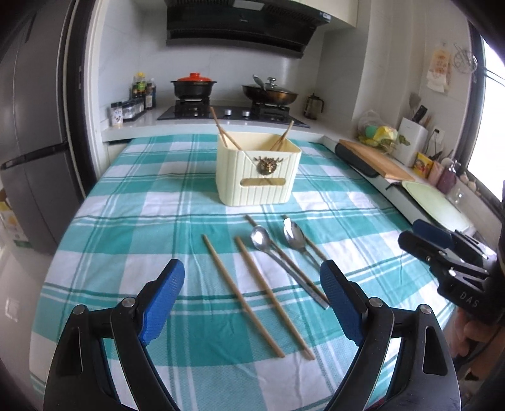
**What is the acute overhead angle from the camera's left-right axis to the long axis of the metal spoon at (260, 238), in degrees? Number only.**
47

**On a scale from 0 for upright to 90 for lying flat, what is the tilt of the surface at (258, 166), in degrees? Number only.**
2

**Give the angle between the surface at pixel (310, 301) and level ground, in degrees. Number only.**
0

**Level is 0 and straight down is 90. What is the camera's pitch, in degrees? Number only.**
36

